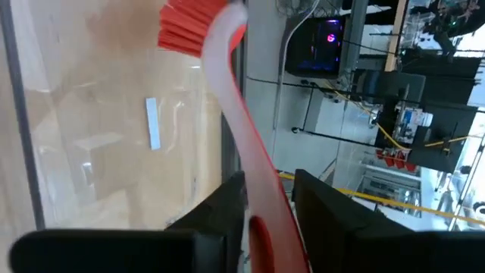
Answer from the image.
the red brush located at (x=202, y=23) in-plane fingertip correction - 3.3cm left and 6.7cm up
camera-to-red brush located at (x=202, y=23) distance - 13.3cm
